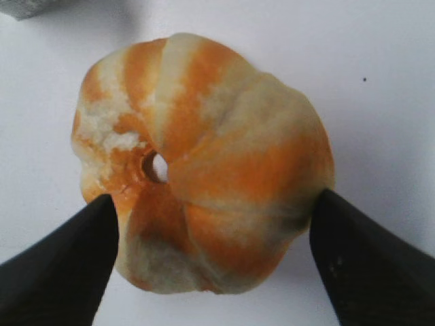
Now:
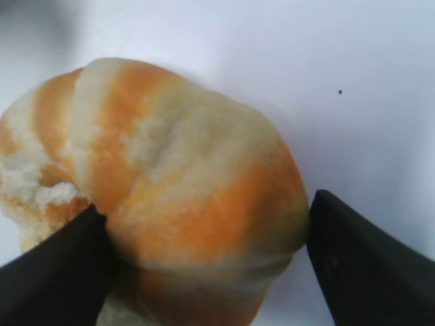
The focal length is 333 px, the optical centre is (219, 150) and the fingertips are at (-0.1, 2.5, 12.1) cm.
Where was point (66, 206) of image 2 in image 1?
[127, 153]
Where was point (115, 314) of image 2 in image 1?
[158, 253]
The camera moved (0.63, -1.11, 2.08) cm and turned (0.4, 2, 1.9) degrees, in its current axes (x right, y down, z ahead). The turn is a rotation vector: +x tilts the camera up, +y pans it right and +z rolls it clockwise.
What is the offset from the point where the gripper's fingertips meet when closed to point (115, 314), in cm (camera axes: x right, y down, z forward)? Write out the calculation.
In image 1: (158, 253)
Lens distortion: small
Without the rotation = (158, 253) rotated by (-0.4, -2, -1.9) degrees = (149, 258)
Disparity in y = 258 − 314 = -56 px
Pixels from centre = 258 − 150 = 108 px
Depth = (focal length × move down − pixels from centre × move ahead) ÷ disparity = (333 × (-1.11) − 108 × 2.08) ÷ (-56) = (-369.63 − 224.64) ÷ (-56) = -594.27 ÷ (-56) = 10.6 cm
Right of the camera = (x − centre x) × depth ÷ focal length = (115 − 219) × 10.6 ÷ 333 = -3.3 cm
Down from the camera = (y − centre y) × depth ÷ focal length = (314 − 150) × 10.6 ÷ 333 = 5.2 cm
From the fingertips = (right, down, depth) − fingertips = (-3.3, 5.2, 10.6) − (-0.1, 2.5, 12.1) = (-3.2, 2.7, -1.5) cm
Between the fingers? maybe
